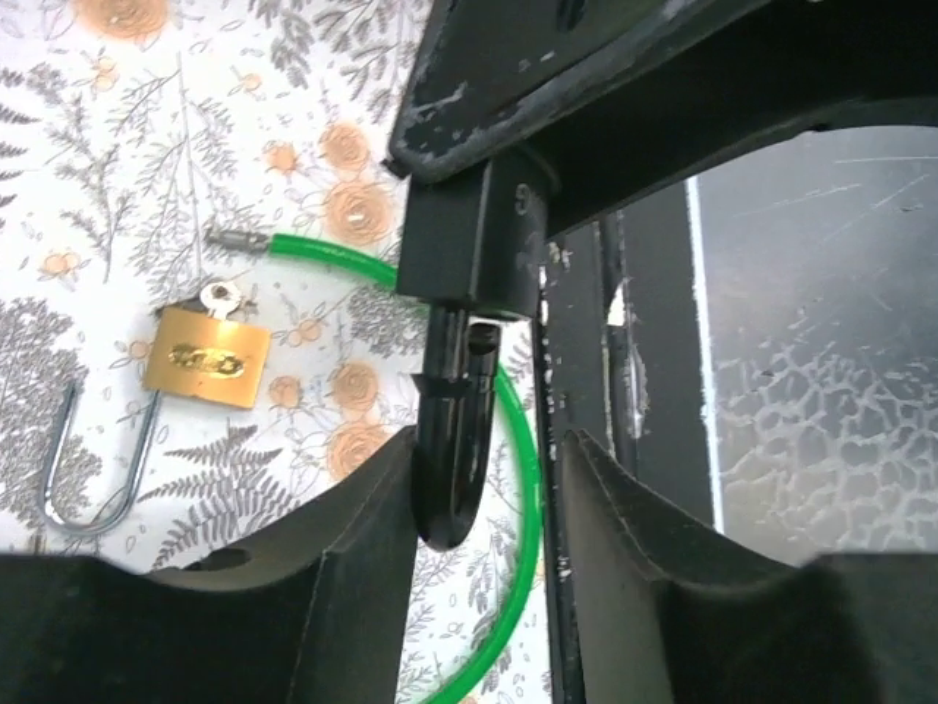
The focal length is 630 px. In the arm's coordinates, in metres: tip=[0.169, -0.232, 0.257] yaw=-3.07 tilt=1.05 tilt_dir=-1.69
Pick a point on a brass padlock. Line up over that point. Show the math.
Brass padlock: pixel (210, 351)
Going straight down, the gripper lands at: (372, 445)
Error right in the image ~ -0.091 m
Error up in the image ~ 0.050 m
Image right, in the arm's axes = (cos(yaw), sin(yaw)) = (cos(-3.07), sin(-3.07)) = (-0.997, -0.072)
Image up, in the arm's axes = (-sin(yaw), cos(yaw)) = (0.072, -0.997)
Move = error right * image right + error up * image up = -0.091 * (-0.997, -0.072) + 0.050 * (0.072, -0.997) = (0.094, -0.043) m
Goal = tip + move = (0.169, -0.232) + (0.094, -0.043) = (0.263, -0.275) m
Length of the move = sqrt(0.094**2 + (-0.043)**2) = 0.103 m
Lined up before the move (within 0.02 m)? 0.103 >= 0.02, so no
